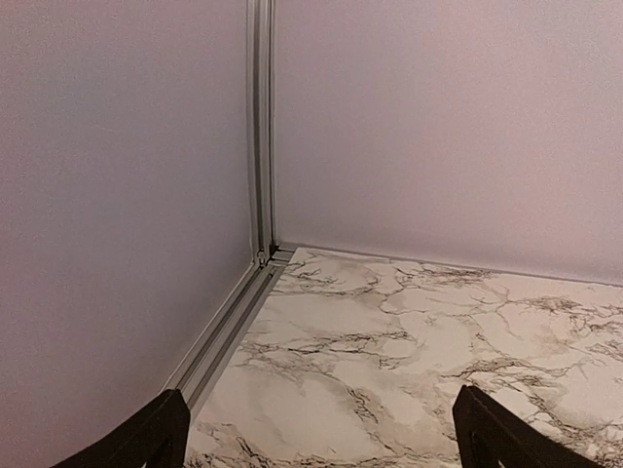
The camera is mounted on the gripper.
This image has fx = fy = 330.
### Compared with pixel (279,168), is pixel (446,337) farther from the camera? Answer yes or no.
no

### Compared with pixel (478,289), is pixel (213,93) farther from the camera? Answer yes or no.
no

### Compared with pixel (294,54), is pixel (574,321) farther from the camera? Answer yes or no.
no

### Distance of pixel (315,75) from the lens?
Looks like 41.9 centimetres.

